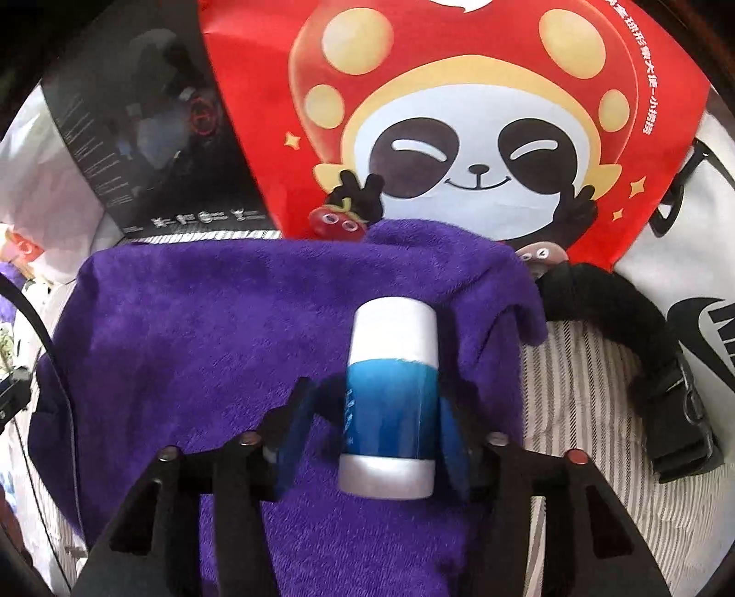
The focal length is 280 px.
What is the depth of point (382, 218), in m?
0.134
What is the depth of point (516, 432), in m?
0.085
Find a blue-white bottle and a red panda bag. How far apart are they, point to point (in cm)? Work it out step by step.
Blue-white bottle: at (391, 405), depth ≈ 9.0 cm
Red panda bag: at (524, 123), depth ≈ 8.0 cm
Gap in the image plane ≈ 11.7 cm
Depth gap = 9.0 − 8.0 = 1.0 cm
Distance = √(gap in the image plane² + depth gap²) = √(11.7² + 1.0²) = 11.7 cm
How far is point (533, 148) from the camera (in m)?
0.088
